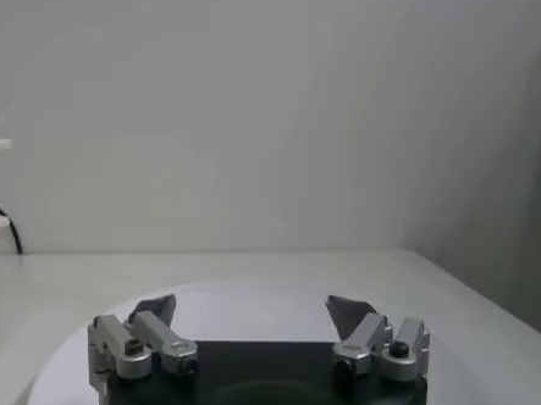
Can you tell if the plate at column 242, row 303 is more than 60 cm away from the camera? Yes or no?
no
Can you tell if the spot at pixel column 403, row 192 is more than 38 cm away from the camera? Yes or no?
yes
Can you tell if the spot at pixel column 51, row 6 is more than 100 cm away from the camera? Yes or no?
no
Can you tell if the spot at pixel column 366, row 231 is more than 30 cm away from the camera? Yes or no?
yes
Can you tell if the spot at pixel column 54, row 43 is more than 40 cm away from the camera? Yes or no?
yes
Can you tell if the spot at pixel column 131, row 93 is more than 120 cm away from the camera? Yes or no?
no
